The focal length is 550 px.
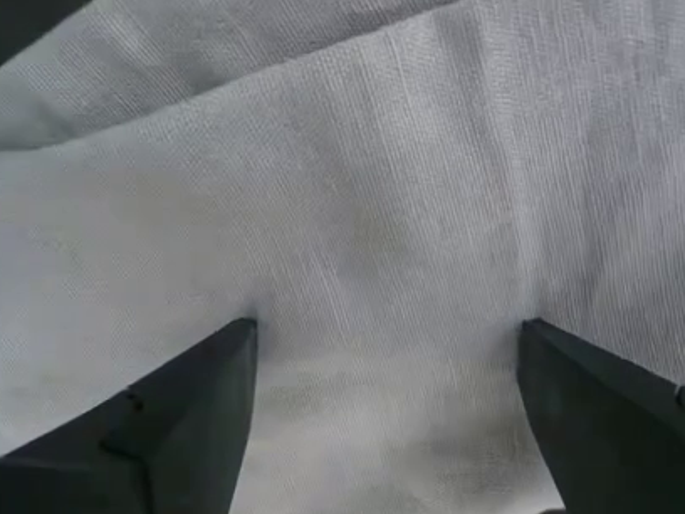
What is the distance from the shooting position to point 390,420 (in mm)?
118

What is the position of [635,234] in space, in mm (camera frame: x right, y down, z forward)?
(54, -4, 99)

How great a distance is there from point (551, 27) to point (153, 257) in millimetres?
81

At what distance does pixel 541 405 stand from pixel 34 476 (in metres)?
0.079

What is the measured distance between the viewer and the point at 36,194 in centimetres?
10.2

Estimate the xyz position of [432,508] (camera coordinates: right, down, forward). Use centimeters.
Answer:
(2.1, 5.8, 12.6)

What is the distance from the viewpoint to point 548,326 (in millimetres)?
99

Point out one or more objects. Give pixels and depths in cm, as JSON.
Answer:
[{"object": "cloth", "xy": [450, 175], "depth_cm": 9.6}]

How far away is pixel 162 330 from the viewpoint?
4.39 inches

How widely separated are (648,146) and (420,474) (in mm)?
82

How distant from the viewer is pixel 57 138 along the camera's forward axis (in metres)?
0.099

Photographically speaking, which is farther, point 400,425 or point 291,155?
point 400,425

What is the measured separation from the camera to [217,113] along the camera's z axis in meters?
0.095

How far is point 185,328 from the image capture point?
111 mm

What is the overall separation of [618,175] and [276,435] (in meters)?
0.087

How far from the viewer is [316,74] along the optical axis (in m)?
0.092

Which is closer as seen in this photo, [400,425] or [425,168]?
[425,168]
